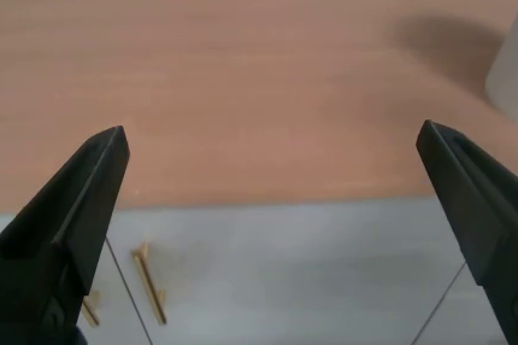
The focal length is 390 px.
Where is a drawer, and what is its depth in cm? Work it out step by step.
Pixel: (315, 278)
Edge pixels: (129, 287), (456, 272)
Size in the image = √((456 − 129)² + (287 − 272)²) = 327 px
True size ≈ 34.5 cm
Distance from the camera = focal length × true size ÷ size in the image = 390 × 34.5 ÷ 327 = 41.1 cm
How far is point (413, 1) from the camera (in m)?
0.585
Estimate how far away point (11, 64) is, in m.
0.463
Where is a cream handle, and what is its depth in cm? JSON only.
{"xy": [157, 294], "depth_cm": 40.5}
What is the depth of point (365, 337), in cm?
55.7
